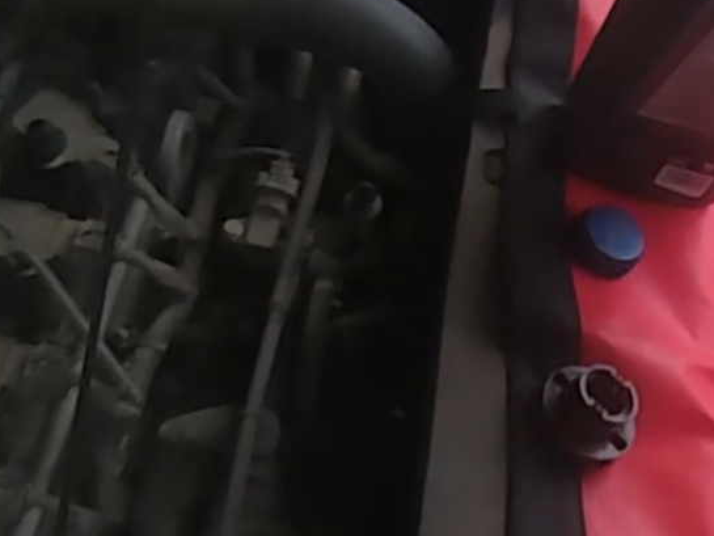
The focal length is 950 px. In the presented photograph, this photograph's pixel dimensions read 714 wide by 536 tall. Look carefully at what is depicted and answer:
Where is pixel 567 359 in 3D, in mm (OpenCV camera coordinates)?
(116, 50, 525)

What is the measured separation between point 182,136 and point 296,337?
0.16 meters

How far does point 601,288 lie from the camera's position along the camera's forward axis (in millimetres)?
553

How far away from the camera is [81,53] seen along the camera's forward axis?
0.65 m

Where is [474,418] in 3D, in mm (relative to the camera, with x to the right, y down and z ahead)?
(62, 78, 502)

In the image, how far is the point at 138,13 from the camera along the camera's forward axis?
0.64 meters

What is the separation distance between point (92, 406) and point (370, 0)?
0.31m

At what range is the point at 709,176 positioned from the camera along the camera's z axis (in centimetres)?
57.6

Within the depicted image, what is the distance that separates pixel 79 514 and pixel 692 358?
13.71 inches

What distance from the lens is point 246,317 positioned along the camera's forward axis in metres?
0.65

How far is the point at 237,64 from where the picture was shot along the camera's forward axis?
0.66 metres

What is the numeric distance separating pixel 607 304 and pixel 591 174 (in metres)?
0.08

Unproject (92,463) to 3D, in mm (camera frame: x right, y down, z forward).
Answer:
(-148, 109, 546)

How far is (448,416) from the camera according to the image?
50.1 cm

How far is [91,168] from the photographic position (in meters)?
0.60

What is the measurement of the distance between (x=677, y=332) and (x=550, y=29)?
0.747 ft

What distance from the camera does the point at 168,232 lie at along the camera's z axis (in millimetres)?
607

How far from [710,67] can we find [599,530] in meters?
0.24
